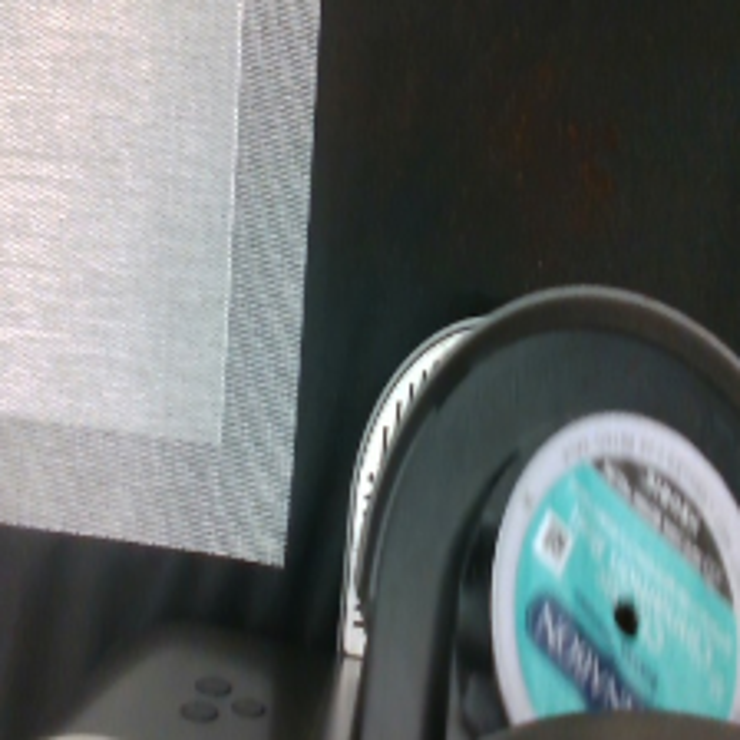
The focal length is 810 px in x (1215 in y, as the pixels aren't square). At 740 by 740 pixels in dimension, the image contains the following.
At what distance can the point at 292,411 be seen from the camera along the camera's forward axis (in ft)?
1.466

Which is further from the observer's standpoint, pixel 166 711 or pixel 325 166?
pixel 325 166

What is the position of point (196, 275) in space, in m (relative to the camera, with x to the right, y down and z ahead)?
(-0.103, -0.035, 0.450)

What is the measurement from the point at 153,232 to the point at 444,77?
16.9 centimetres

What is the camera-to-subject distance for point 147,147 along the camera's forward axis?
449mm

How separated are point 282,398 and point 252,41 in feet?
0.427

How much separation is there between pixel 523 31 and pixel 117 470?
0.274 m

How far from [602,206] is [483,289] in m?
0.068

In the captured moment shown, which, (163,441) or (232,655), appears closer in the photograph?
(232,655)

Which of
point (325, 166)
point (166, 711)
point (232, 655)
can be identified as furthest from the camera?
point (325, 166)

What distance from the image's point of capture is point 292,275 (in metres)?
0.444

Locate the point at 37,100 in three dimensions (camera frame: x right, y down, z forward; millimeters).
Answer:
(-189, -99, 452)

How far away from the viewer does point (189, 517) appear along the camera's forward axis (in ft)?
1.491

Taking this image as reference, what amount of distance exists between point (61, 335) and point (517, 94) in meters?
0.266

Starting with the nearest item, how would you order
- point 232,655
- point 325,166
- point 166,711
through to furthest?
1. point 166,711
2. point 232,655
3. point 325,166

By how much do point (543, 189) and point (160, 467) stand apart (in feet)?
0.767

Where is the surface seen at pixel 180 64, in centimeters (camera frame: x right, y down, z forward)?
(-11.0, -11.1, 44.5)

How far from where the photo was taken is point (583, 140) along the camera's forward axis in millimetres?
429

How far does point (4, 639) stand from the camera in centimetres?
46.4

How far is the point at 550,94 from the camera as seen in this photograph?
16.92 inches

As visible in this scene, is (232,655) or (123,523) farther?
(123,523)

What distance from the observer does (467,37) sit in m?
0.432

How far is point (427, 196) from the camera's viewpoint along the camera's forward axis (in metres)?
0.436
